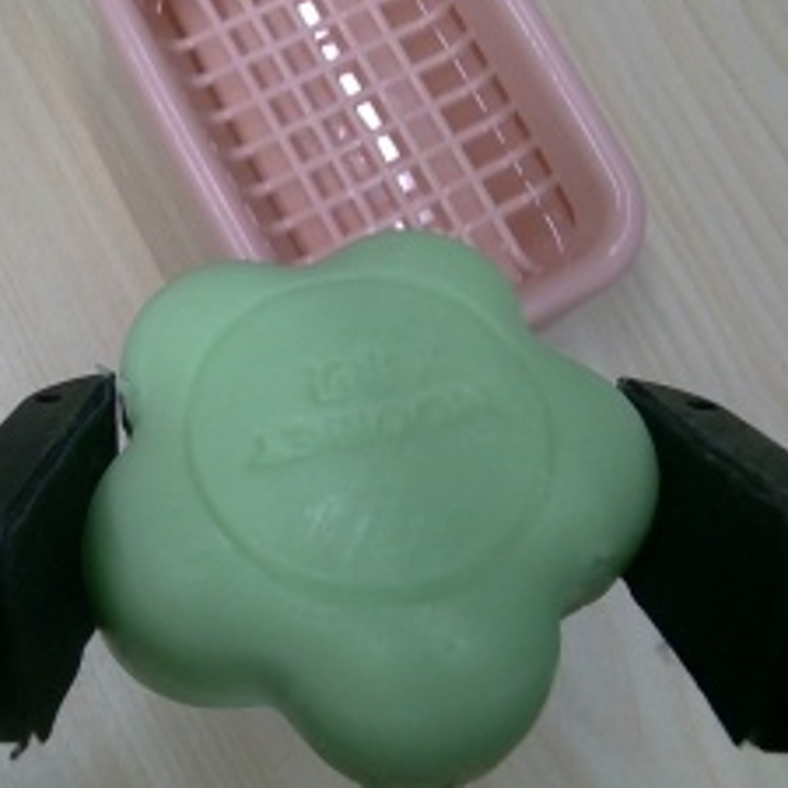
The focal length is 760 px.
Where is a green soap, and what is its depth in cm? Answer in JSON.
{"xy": [376, 495], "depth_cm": 6.6}
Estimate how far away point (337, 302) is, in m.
0.073
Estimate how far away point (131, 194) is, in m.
0.189
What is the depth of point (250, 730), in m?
0.173
